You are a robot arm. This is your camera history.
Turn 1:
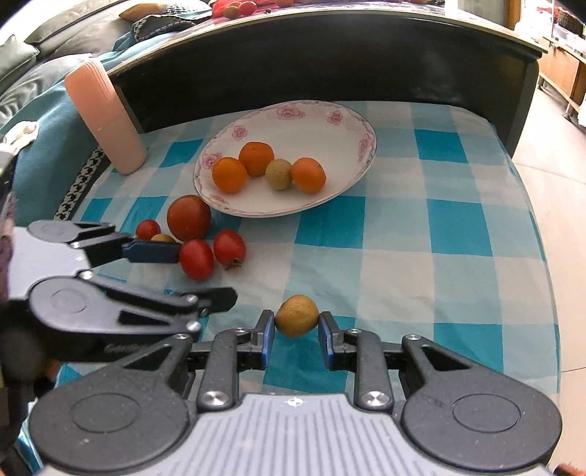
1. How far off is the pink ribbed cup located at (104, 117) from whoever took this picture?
Approximately 261 millimeters
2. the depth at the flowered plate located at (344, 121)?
Approximately 267 millimeters
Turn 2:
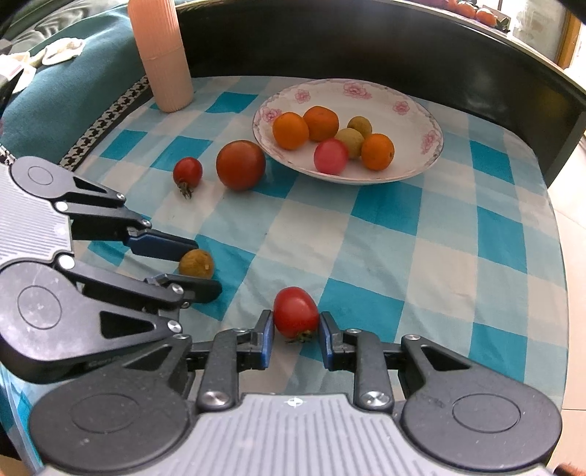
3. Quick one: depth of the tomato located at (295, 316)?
Approximately 136 millimeters
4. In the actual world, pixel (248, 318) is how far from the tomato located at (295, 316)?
Approximately 53 millimeters
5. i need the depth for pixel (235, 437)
Approximately 44 millimeters
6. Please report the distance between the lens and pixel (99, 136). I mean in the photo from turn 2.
Approximately 293 millimeters
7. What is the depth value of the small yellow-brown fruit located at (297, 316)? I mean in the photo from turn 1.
Approximately 137 millimeters
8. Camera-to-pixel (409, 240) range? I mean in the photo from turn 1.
Approximately 205 millimeters
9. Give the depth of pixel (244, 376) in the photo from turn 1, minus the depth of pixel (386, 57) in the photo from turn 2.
-85 millimeters
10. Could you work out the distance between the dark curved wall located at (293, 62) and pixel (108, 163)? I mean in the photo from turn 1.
Approximately 347 millimeters
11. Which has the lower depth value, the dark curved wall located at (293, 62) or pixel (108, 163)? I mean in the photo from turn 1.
The dark curved wall located at (293, 62)
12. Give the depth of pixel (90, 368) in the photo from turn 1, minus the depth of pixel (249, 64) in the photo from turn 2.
-141 millimeters
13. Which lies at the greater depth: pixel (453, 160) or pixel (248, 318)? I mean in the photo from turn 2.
Pixel (453, 160)
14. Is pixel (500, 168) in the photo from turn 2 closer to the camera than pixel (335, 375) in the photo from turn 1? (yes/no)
No
